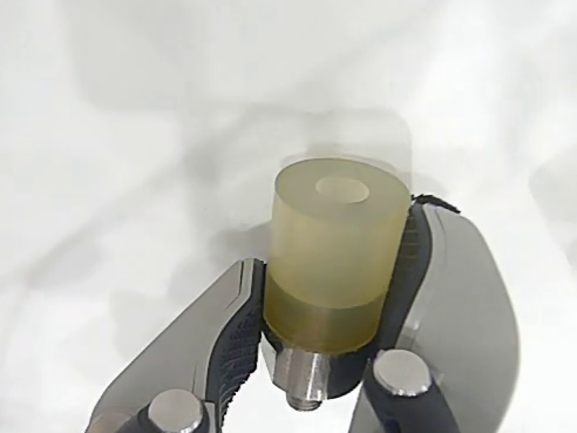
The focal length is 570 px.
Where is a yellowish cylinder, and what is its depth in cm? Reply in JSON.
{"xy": [335, 214], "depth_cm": 10.0}
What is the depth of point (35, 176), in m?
0.13
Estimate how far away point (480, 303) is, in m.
0.10
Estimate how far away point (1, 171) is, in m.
0.13
